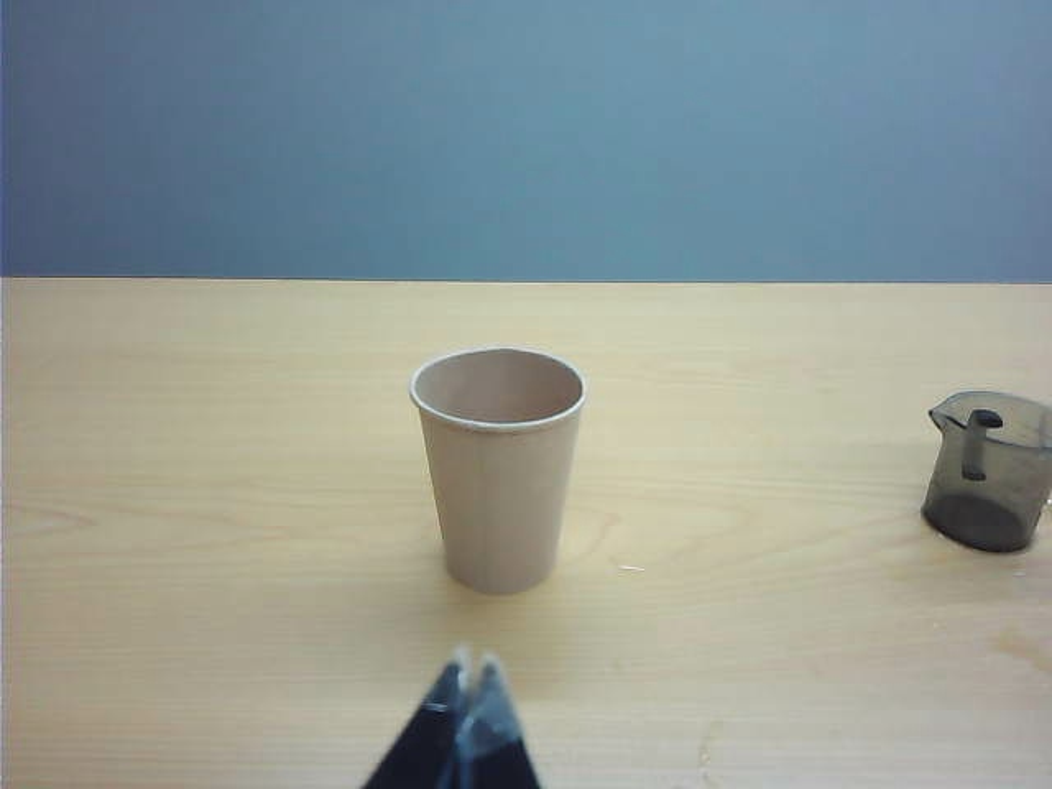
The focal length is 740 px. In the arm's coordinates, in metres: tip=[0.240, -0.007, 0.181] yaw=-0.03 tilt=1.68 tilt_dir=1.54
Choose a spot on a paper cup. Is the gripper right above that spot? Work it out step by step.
Paper cup: pixel (497, 467)
Going straight down, the gripper lands: below the picture
Offset right in the picture: about -0.012 m
Offset up in the picture: about 0.189 m
Picture right, in the arm's axes = (cos(yaw), sin(yaw)) = (cos(-0.03), sin(-0.03)) = (1.000, -0.030)
Picture up, in the arm's axes = (-sin(yaw), cos(yaw)) = (0.030, 1.000)
Move = offset right * picture right + offset up * picture up = -0.012 * (1.000, -0.030) + 0.189 * (0.030, 1.000) = (-0.006, 0.189) m
Target = tip + move = (0.240, -0.007) + (-0.006, 0.189) = (0.234, 0.182) m
Length of the move = sqrt((-0.006)^2 + 0.189^2) = 0.189 m
Lined up (within 0.02 m)? 0.189 >= 0.02, so no
